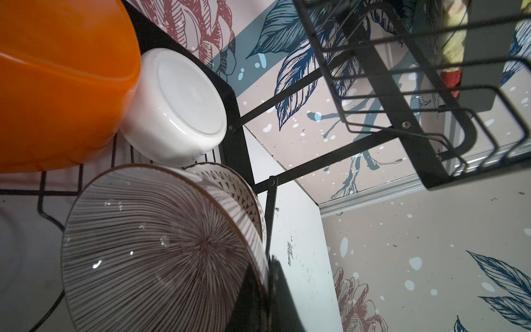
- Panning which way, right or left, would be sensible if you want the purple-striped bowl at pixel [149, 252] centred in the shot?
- Left
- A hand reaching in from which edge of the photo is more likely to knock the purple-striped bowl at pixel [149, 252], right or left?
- Left
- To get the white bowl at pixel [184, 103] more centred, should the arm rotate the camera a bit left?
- Yes
